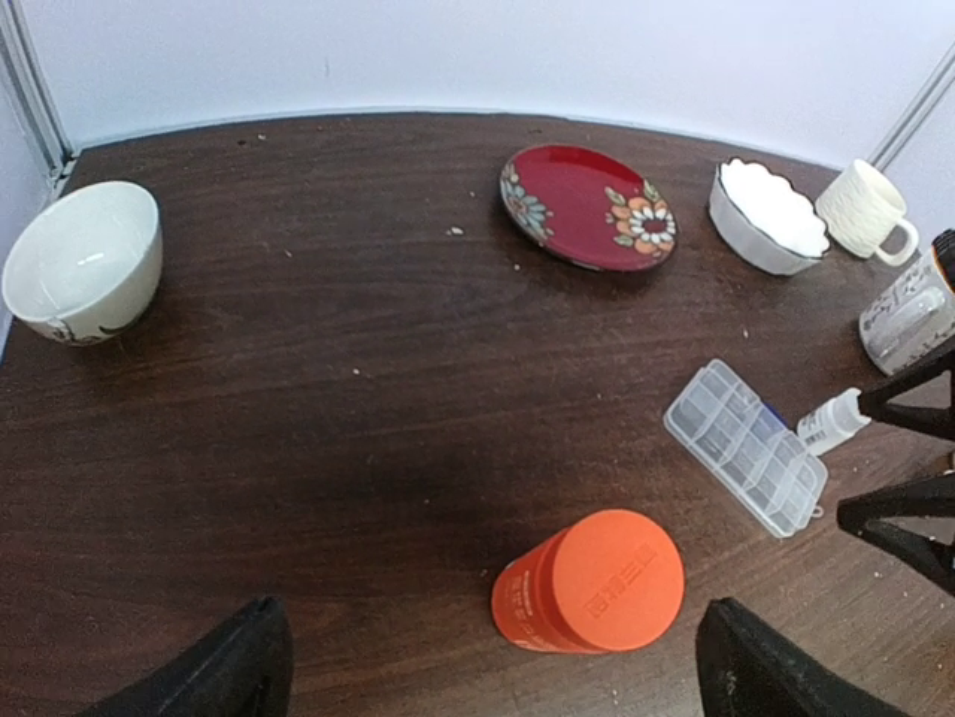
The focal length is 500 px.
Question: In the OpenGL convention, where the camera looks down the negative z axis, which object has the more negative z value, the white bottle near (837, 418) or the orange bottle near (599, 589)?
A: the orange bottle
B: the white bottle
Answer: B

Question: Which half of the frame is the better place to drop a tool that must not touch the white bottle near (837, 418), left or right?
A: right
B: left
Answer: B

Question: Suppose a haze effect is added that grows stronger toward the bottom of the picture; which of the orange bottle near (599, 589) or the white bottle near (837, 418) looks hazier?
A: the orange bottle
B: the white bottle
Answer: A

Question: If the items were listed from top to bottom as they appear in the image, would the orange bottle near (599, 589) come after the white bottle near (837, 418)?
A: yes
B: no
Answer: A

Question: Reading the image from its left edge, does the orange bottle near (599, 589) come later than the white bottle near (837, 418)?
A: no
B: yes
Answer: A

